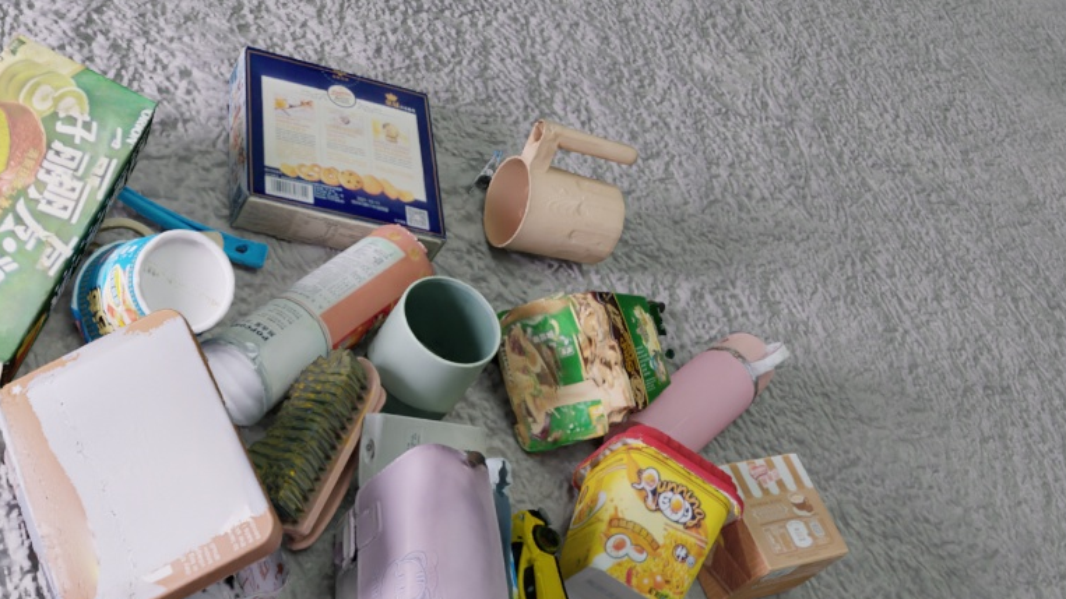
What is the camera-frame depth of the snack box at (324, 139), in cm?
111.9
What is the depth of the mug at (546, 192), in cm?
116.2
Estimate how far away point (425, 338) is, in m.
0.952
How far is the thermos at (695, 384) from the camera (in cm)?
110.8
